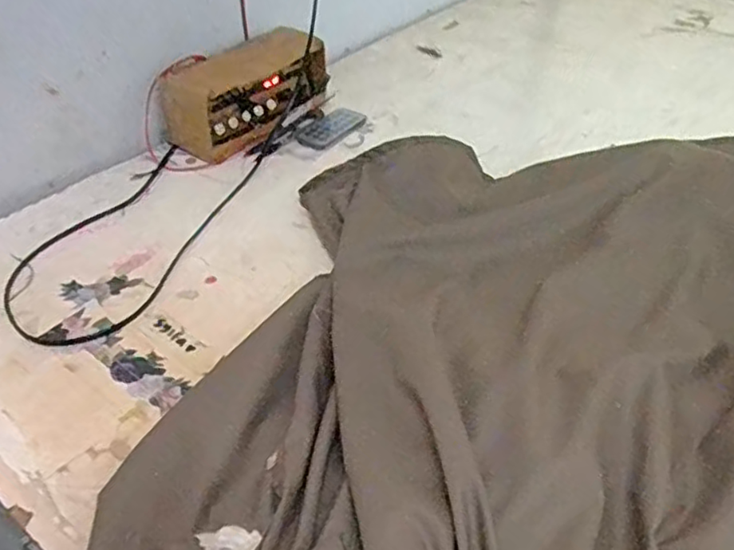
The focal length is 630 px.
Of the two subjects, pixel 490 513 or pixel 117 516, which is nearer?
pixel 490 513

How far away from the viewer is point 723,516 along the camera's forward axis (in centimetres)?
30.5

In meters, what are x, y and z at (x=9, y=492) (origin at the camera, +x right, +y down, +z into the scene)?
(-0.215, 0.131, 0.379)

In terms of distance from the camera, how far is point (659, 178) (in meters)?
0.507

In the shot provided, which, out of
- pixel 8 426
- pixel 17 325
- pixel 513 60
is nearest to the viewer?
pixel 8 426

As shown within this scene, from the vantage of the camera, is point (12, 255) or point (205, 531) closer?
point (205, 531)

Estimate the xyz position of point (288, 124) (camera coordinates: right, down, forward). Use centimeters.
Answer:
(-8.6, -16.4, 68.6)

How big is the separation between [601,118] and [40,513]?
2.171ft

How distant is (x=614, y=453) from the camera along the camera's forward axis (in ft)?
1.061

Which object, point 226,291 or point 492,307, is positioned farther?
point 226,291

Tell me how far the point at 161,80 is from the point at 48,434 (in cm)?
37.2

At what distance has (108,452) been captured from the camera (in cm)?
39.7

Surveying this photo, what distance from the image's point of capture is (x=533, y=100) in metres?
0.757

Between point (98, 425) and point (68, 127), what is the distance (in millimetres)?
326

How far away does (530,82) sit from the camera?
0.789 metres

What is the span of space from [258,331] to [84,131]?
1.042ft

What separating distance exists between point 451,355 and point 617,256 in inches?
6.60

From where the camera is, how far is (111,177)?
0.619 m

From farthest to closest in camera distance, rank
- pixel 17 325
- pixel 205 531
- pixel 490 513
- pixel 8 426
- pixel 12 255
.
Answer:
pixel 12 255 > pixel 17 325 > pixel 8 426 > pixel 205 531 > pixel 490 513

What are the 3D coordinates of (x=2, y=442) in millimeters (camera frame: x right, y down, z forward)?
(-236, 109, 408)

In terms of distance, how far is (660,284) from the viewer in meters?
0.441

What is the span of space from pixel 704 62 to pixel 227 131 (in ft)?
2.049

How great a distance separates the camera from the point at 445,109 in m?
0.749
